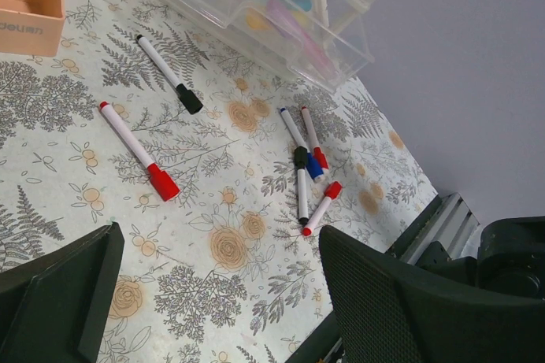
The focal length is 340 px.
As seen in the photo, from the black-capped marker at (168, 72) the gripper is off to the right.
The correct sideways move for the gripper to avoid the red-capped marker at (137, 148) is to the right.
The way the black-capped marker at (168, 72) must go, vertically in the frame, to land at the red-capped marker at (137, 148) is down.
